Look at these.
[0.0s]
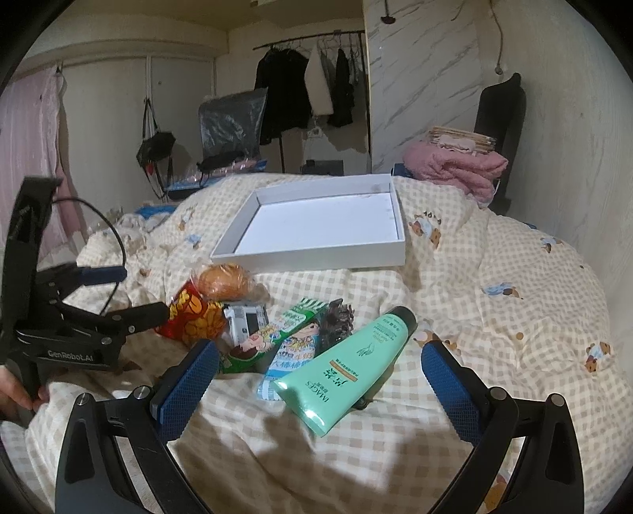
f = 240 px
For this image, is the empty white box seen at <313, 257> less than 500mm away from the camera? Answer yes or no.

Yes.

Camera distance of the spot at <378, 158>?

About 846mm.

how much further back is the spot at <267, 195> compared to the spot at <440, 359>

About 395mm.

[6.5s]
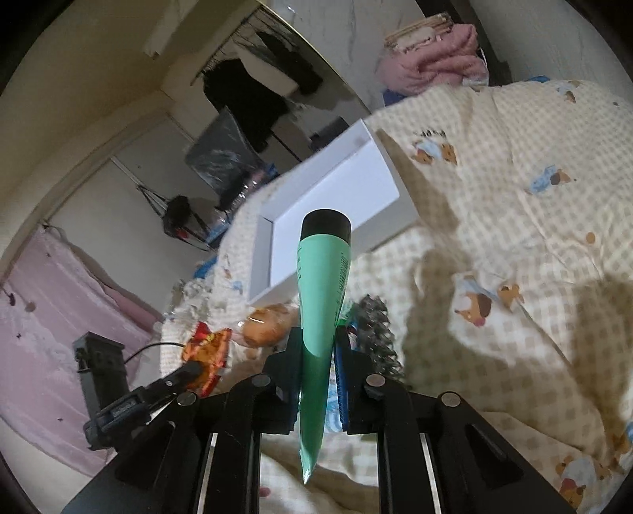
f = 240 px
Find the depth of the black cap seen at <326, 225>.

About 126mm.

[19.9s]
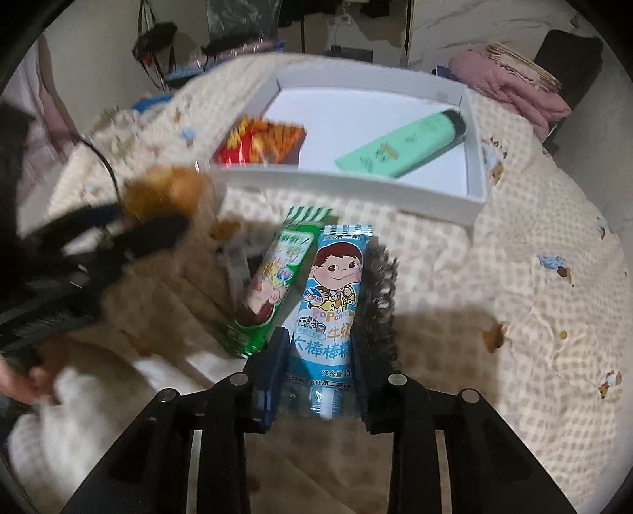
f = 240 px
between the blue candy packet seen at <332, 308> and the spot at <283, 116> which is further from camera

The spot at <283, 116>.

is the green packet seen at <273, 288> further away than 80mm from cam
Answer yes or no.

Yes.

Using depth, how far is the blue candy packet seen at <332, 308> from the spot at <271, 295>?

About 62mm.

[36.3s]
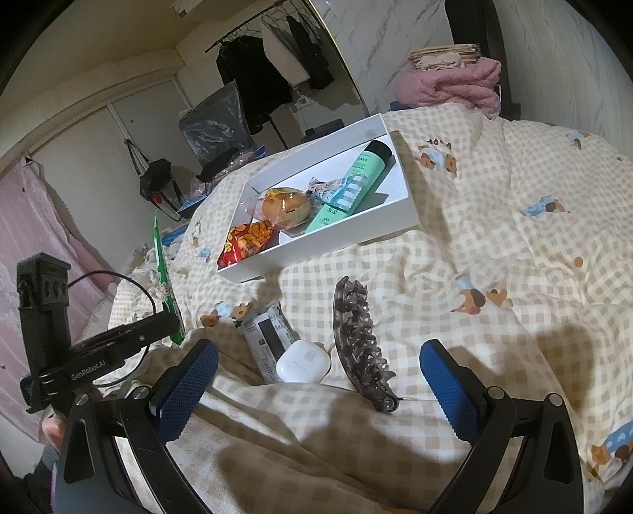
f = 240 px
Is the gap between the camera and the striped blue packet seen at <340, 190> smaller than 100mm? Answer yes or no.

No.

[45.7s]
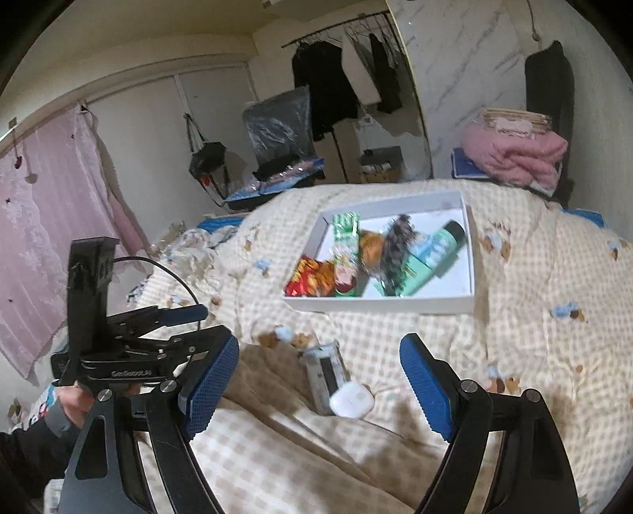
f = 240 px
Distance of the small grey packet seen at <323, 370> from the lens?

About 267mm.

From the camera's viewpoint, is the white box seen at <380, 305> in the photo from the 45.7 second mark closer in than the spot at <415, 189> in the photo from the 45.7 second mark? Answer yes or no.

Yes.

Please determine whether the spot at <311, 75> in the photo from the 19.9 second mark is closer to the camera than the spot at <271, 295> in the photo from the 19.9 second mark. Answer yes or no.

No.

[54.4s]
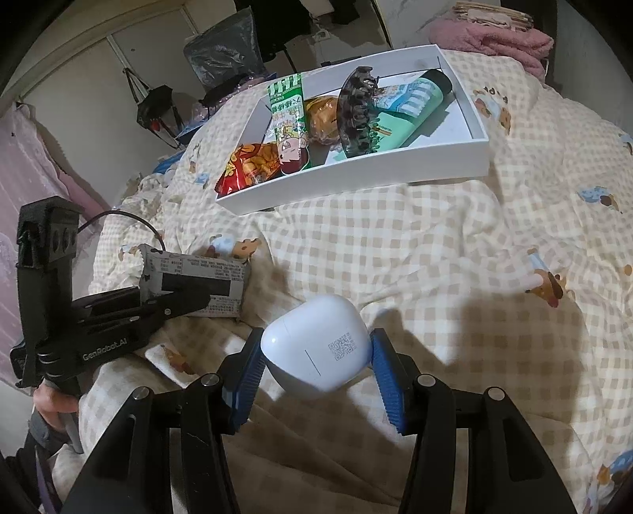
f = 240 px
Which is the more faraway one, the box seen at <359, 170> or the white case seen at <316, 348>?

The box.

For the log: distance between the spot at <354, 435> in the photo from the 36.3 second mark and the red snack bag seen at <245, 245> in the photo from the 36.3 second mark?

About 237mm.

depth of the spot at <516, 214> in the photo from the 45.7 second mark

About 289mm.

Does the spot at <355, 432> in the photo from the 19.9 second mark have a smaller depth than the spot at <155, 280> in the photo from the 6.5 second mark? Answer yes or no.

Yes.

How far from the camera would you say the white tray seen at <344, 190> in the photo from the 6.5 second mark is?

About 316mm.

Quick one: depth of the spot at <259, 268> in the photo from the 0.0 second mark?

About 319mm.

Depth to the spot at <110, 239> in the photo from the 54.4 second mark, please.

About 436mm.

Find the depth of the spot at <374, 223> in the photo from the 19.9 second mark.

About 191mm.

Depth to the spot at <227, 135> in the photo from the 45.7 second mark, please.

About 1639mm.

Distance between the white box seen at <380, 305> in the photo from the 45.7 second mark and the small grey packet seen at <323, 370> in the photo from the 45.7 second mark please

About 99mm.

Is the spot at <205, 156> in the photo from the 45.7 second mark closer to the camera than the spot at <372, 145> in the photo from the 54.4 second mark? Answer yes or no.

No.

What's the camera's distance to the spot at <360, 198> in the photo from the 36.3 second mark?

About 247mm.

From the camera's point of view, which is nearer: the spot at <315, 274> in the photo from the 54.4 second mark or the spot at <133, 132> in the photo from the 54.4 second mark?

The spot at <315, 274> in the photo from the 54.4 second mark.

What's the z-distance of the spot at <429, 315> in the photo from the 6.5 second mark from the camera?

About 163mm.

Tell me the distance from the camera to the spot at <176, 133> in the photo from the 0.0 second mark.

About 1242mm.

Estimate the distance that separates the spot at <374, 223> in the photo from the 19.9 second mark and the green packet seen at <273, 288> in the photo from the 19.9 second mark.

About 94mm.

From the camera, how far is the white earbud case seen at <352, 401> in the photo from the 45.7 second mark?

About 235mm.

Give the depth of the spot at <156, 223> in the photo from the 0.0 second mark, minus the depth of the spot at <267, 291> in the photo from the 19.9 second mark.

360mm.

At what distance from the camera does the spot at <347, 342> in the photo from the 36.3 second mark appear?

About 177mm.

